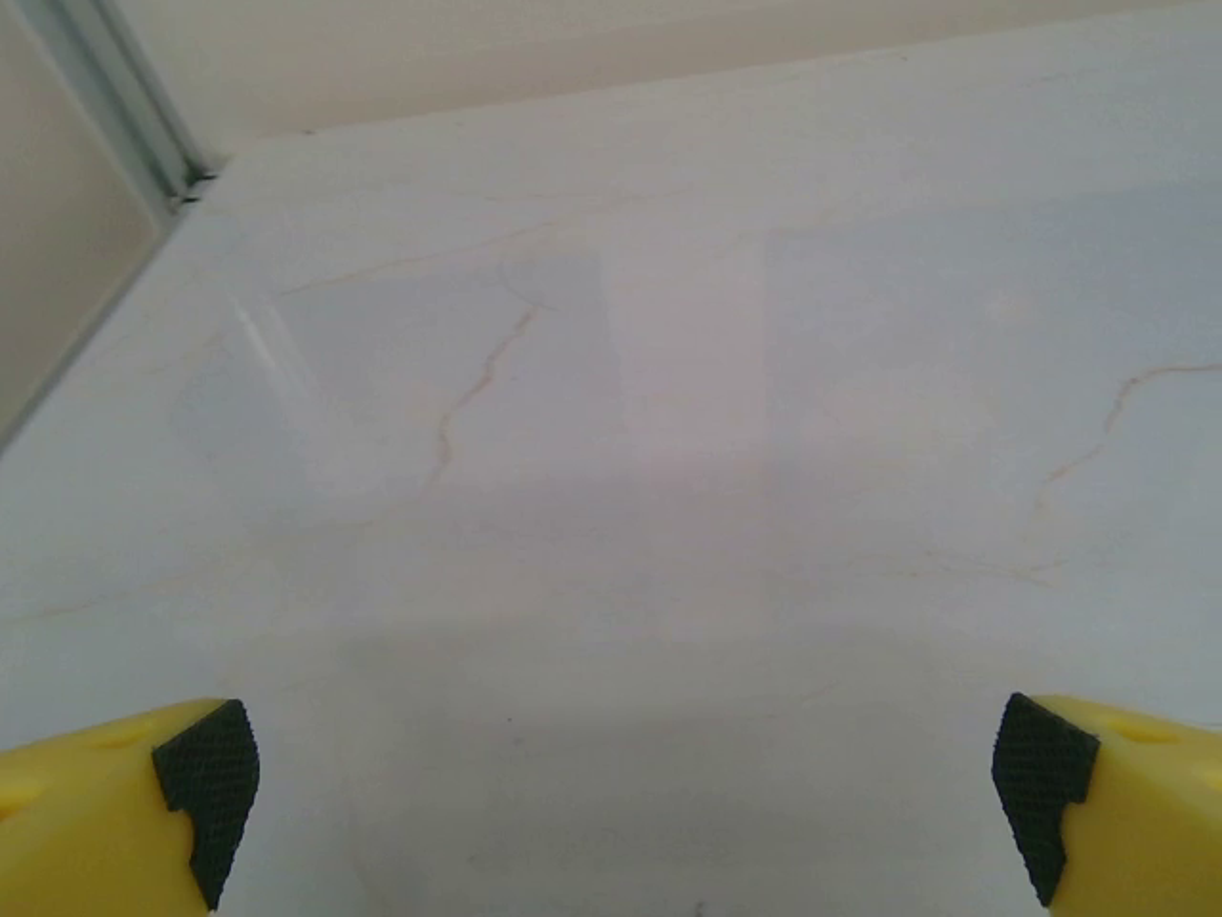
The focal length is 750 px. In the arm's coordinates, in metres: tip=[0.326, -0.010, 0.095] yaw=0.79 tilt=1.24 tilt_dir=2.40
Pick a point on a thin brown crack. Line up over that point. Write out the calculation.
Thin brown crack: pixel (1138, 381)
Spot straight below the gripper: (675, 914)
Error right in the picture: about 0.152 m
Error up in the picture: about 0.138 m
Picture right, in the arm's axes = (cos(yaw), sin(yaw)) = (cos(0.79), sin(0.79)) = (0.704, 0.710)
Picture up, in the arm's axes = (-sin(yaw), cos(yaw)) = (-0.710, 0.704)
Move = error right * picture right + error up * picture up = 0.152 * (0.704, 0.710) + 0.138 * (-0.710, 0.704) = (0.009, 0.205) m
Target = tip + move = (0.326, -0.010) + (0.009, 0.205) = (0.335, 0.195) m
Length of the move = sqrt(0.009^2 + 0.205^2) = 0.205 m
Lined up to begin with (within 0.02 m)? 0.205 >= 0.02, so no
